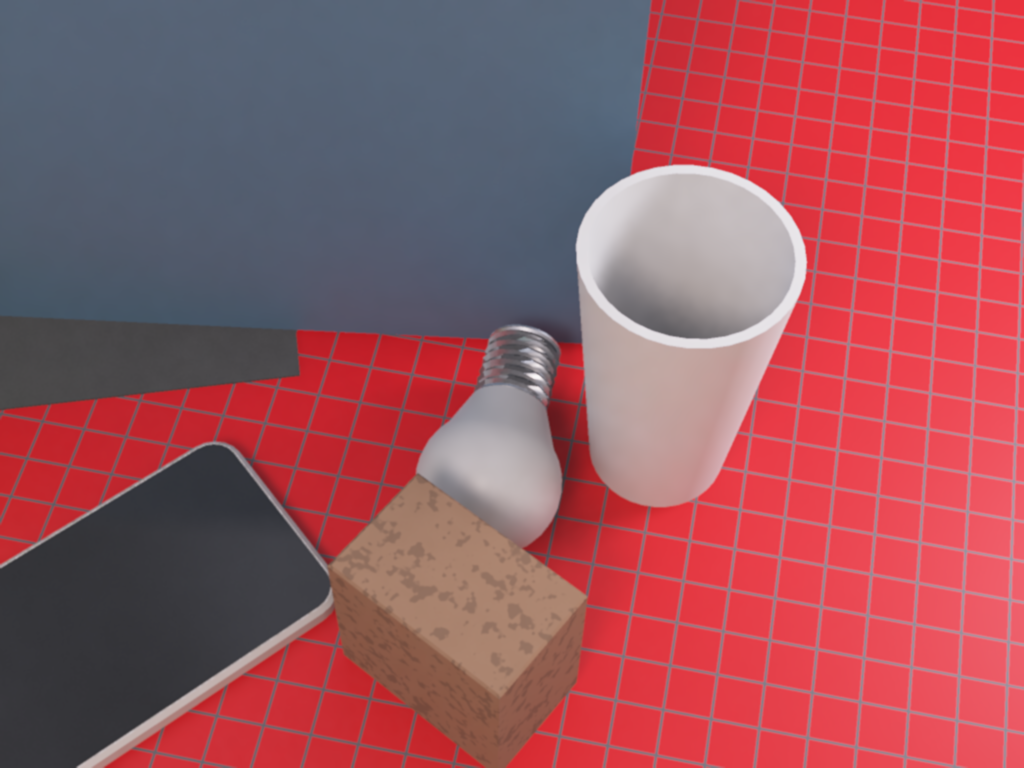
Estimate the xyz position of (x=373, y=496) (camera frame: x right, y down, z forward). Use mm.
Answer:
(-47, 38, 539)

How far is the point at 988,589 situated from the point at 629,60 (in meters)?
0.214

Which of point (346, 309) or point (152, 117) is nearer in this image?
point (152, 117)

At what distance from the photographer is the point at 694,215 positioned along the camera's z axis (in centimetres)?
48.8

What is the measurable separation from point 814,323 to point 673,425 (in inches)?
4.74

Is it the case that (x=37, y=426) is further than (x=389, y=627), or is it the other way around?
(x=37, y=426)

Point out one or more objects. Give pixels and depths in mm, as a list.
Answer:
- box (458, 621): 444 mm
- cup (686, 286): 514 mm

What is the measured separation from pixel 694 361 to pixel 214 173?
6.58 inches

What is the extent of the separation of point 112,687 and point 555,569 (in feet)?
0.478

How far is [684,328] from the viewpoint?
52.9cm

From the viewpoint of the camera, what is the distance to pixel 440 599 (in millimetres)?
448

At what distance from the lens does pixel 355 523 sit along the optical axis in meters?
0.533

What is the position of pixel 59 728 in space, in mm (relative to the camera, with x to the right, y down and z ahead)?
(-138, 105, 485)

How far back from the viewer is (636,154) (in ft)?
2.045

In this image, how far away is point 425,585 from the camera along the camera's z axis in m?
0.450

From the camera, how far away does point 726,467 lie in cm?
54.7

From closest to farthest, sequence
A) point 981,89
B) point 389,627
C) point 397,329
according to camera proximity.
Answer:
1. point 389,627
2. point 397,329
3. point 981,89

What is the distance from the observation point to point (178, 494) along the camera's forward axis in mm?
529
